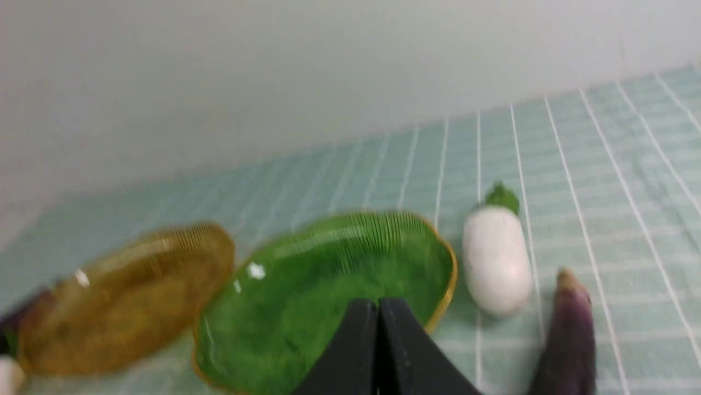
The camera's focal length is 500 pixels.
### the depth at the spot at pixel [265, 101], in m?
0.831

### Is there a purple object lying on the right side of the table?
Yes, there is.

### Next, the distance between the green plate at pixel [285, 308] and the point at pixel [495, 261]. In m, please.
0.230

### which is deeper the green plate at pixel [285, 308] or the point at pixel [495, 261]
green plate

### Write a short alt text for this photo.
A robot gripper's view of a table with a green dish, an orange-brown dish and vegetable-like objects on a striped cloth.

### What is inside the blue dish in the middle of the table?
The dish in the middle is green, not blue, and it looks empty.

